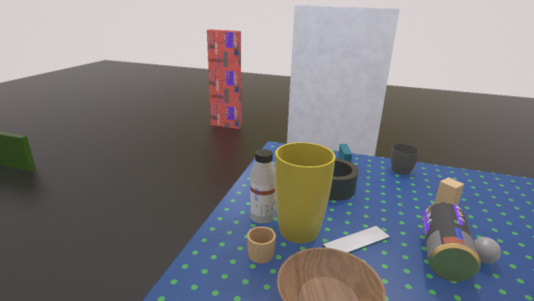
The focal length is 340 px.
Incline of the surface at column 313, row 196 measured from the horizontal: 87 deg
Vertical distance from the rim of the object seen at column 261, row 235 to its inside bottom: 3.5 cm
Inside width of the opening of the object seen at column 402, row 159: 5.9 cm
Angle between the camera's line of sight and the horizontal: 24 deg
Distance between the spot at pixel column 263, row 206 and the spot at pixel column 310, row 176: 13.7 cm
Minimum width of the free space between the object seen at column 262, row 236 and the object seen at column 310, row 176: 2.8 cm
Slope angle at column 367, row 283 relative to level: 46 deg
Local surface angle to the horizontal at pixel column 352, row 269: 46 deg
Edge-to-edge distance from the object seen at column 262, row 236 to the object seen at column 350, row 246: 8.4 cm
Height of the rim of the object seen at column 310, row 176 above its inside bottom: 14.6 cm
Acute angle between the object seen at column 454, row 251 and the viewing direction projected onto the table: 18 deg
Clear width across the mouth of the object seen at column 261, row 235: 3.8 cm
